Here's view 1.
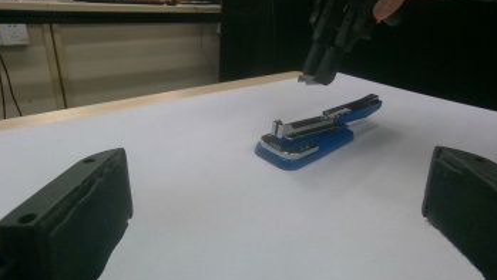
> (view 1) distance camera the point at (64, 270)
6.1 centimeters.
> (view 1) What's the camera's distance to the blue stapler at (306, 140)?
34.4 centimeters.
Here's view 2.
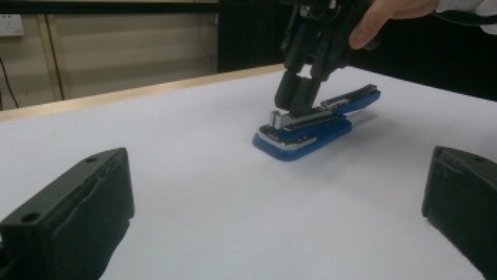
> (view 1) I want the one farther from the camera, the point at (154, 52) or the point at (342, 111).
The point at (154, 52).
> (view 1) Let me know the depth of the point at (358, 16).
32.3 centimeters.
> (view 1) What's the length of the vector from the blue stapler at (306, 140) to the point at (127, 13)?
105.0 centimeters.
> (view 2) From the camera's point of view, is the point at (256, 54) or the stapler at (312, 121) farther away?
The point at (256, 54).
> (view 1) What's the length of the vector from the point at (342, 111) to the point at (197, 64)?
120.4 centimeters.
